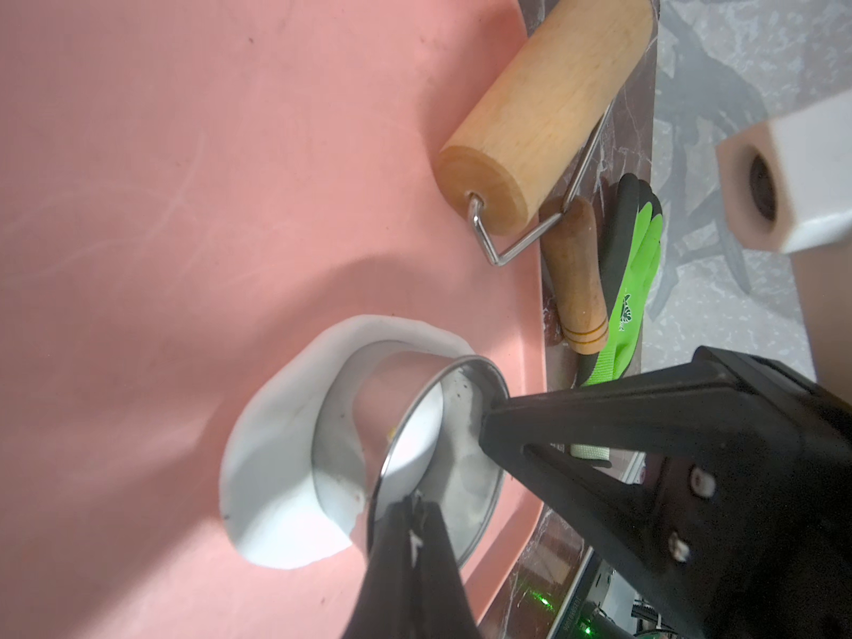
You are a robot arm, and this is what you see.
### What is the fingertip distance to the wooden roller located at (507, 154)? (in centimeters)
10.5cm

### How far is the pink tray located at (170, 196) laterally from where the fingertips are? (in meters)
0.053m left

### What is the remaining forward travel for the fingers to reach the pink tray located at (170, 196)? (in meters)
0.020m

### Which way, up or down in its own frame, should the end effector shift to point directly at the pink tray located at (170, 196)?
up

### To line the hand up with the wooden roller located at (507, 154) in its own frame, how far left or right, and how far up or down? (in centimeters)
3.1cm right; 8.0cm up

